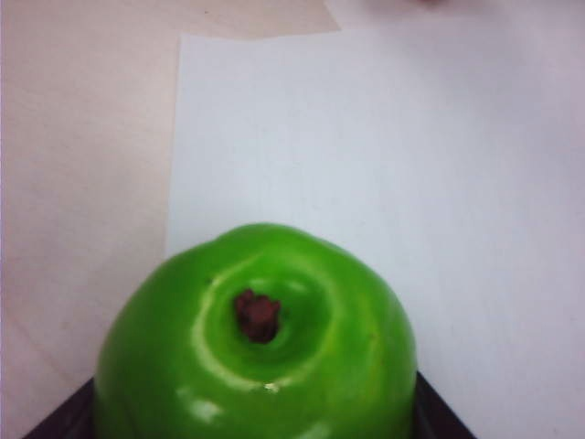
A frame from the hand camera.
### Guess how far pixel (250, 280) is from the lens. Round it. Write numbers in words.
eight centimetres

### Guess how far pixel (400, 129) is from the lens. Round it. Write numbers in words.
twenty-one centimetres

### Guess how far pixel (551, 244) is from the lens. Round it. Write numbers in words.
nineteen centimetres

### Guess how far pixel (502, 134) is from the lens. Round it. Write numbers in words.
twenty-two centimetres

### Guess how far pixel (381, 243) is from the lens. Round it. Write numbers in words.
seventeen centimetres

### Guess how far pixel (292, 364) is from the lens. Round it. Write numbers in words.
seven centimetres

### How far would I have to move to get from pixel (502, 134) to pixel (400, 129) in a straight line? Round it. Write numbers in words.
six centimetres

